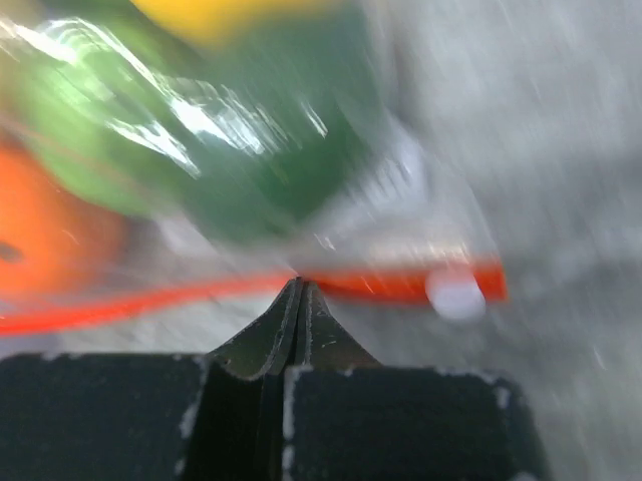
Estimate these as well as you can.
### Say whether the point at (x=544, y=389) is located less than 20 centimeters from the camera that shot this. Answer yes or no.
Yes

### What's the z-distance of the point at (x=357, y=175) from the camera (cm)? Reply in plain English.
Looks like 14.6 centimeters.

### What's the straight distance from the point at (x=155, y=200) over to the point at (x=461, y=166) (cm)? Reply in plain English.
~11.4 centimeters

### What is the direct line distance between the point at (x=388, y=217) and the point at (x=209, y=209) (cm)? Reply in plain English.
Estimated: 6.8 centimeters.

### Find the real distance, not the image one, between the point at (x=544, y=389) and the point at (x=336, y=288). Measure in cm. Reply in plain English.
Best guess: 8.0 centimeters.

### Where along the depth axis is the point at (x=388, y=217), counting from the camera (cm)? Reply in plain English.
Estimated at 15.2 centimeters.

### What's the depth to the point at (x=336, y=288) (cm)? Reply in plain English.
It's about 15.8 centimeters away.

